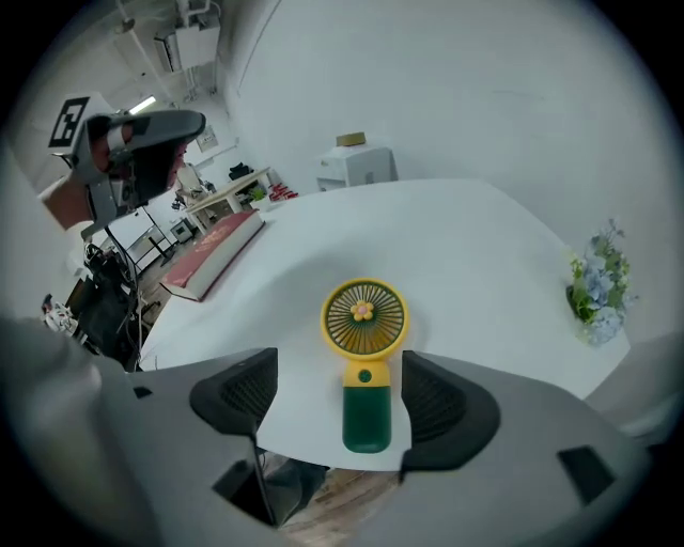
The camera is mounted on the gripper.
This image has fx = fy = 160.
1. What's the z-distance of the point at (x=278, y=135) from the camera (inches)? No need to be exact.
approx. 55 inches
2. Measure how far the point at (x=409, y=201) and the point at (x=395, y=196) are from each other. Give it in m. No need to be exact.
approx. 0.05 metres
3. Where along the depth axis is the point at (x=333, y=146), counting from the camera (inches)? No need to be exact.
approx. 37 inches
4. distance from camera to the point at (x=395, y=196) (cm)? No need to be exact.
approx. 39 centimetres
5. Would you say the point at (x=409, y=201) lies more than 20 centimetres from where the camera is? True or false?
true
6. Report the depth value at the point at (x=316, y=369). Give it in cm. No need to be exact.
approx. 16 centimetres
